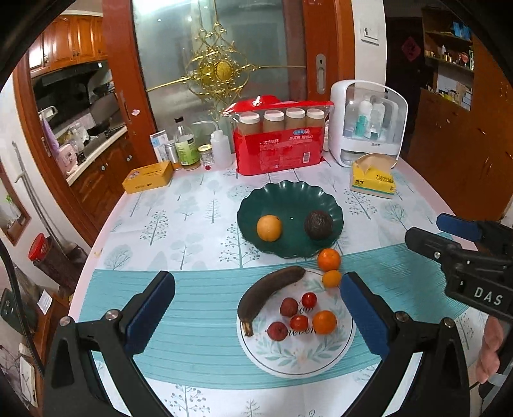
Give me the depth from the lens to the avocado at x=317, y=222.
Estimated at 37.3 cm.
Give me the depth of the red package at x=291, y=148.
Estimated at 55.6 cm.
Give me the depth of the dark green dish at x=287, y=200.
Estimated at 49.7 cm.
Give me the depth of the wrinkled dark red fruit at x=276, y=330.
Estimated at 25.9 cm.
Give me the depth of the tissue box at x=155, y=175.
Estimated at 59.4 cm.
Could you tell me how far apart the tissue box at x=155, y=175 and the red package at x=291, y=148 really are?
It comes to 44.8 cm.
